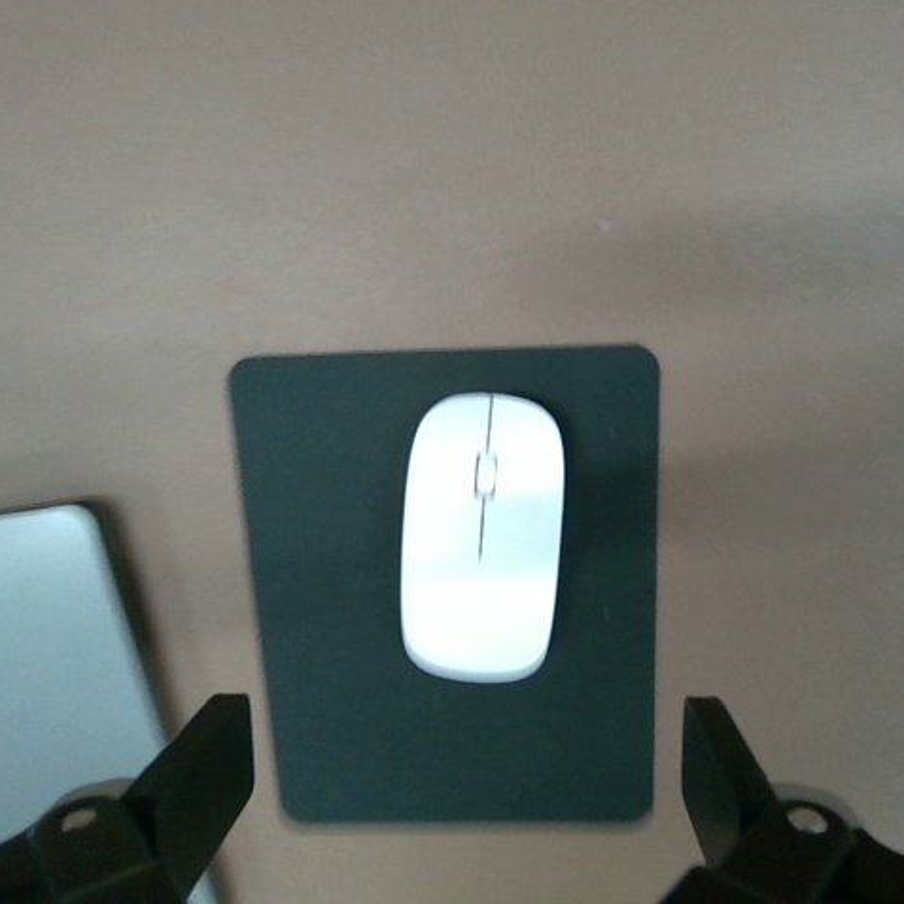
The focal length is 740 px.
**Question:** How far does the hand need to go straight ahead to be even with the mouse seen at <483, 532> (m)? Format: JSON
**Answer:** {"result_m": 0.107}

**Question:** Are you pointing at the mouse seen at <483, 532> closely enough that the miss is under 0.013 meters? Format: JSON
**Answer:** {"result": false}

